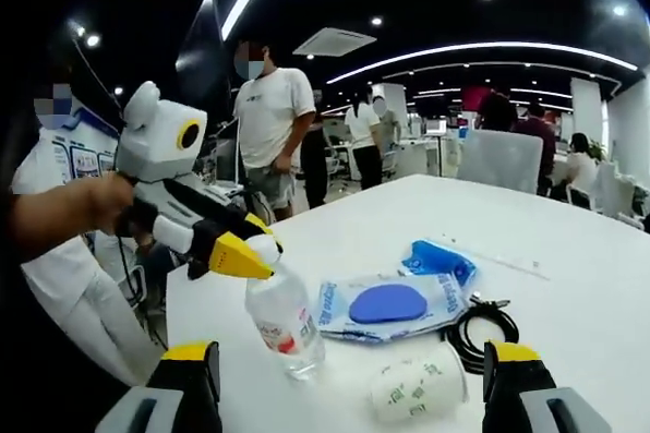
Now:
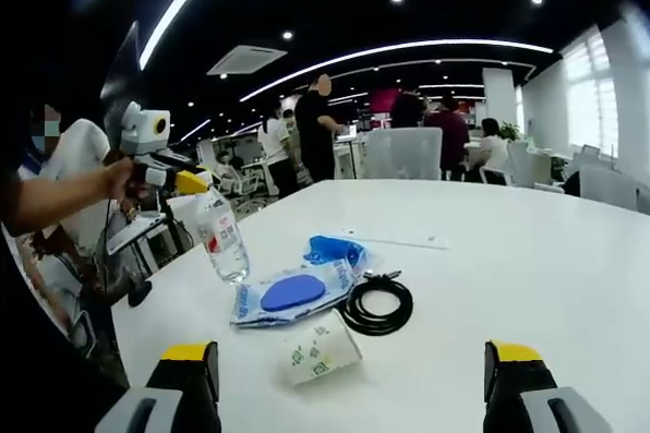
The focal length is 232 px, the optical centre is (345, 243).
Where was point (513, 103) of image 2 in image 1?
[599, 119]
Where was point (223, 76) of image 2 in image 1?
[309, 57]
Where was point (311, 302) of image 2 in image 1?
[409, 321]
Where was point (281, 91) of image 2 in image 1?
[370, 77]
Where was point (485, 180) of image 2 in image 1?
[571, 200]
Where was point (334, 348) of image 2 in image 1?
[443, 396]
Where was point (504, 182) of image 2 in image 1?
[588, 205]
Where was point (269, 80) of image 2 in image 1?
[358, 65]
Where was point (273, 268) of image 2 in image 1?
[364, 269]
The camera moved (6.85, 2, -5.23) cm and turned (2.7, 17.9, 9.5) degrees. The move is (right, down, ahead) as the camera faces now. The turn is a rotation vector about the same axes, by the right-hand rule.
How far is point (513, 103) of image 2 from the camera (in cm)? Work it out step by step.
In image 1: (599, 119)
Lens distortion: too large to triangulate
Depth by eye ≈ 373.7 cm
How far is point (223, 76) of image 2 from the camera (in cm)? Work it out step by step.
In image 1: (309, 57)
Lens distortion: too large to triangulate
Depth by eye ≈ 335.0 cm
